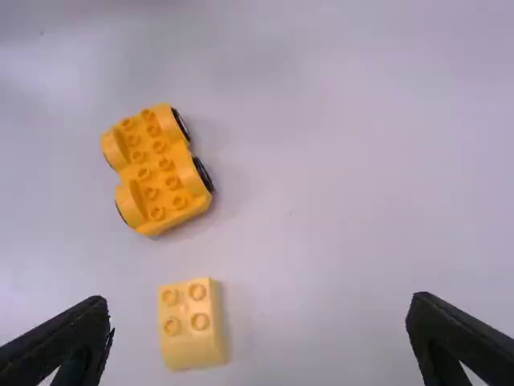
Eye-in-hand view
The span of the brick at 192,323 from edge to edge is 3.6 cm.
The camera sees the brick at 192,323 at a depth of 16.8 cm.
